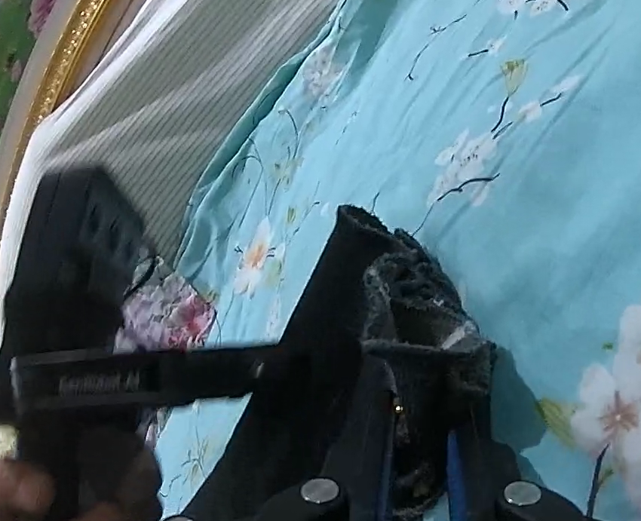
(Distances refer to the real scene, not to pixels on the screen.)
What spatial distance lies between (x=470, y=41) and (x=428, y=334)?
22.2cm

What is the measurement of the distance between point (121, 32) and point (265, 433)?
807mm

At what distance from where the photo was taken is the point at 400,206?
0.800ft

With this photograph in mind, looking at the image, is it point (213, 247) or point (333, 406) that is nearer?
point (333, 406)

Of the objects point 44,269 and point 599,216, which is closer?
point 599,216

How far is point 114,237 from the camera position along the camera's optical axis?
7.72 inches

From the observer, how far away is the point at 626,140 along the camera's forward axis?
0.110m

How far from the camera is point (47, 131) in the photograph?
644 mm

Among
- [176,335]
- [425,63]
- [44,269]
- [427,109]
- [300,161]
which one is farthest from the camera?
[176,335]

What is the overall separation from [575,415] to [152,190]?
65.6cm

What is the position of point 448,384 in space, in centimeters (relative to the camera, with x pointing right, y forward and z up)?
(3.0, 10.5, -3.0)

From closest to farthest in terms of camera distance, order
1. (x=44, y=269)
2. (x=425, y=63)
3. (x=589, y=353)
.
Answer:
(x=589, y=353) → (x=44, y=269) → (x=425, y=63)

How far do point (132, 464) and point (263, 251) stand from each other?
0.373m

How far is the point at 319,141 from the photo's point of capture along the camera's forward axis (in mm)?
523

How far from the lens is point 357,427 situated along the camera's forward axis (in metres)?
0.099

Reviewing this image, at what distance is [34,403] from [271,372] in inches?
4.09

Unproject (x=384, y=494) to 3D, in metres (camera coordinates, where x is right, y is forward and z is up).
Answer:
(0.011, 0.079, -0.044)

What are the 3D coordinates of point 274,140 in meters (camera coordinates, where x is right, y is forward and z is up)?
(-0.062, 0.583, 0.153)

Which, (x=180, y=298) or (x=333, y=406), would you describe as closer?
(x=333, y=406)

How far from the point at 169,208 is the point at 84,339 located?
1.702 ft

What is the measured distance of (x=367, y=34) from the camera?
1.640ft

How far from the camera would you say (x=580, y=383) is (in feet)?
0.305

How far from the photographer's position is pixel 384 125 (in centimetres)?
32.9
